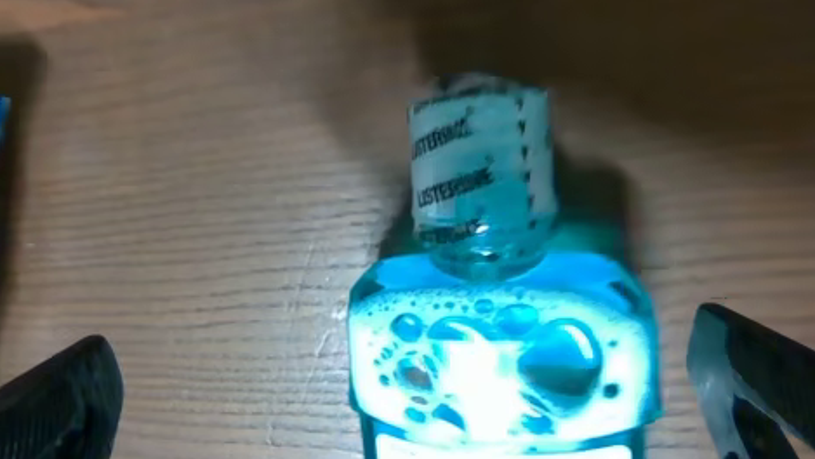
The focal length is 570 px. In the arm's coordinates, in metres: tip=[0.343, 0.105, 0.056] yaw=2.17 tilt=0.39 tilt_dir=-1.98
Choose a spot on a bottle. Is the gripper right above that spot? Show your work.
Bottle: pixel (504, 329)
Where the gripper would land: (411, 318)
Error right in the picture ≈ 0.019 m
Error up in the picture ≈ 0.000 m
Picture right, in the arm's axes = (cos(yaw), sin(yaw)) = (cos(2.17), sin(2.17)) = (-0.564, 0.826)
Picture up, in the arm's axes = (-sin(yaw), cos(yaw)) = (-0.826, -0.564)
Move = error right × picture right + error up × picture up = 0.019 × (-0.564, 0.826) + 0.000 × (-0.826, -0.564) = (-0.011, 0.016) m
Goal = tip + move = (0.343, 0.105) + (-0.011, 0.016) = (0.332, 0.121) m
Length of the move = √((-0.011)² + 0.016²) = 0.019 m
Lined up (within 0.02 m)? 0.019 < 0.02, so yes
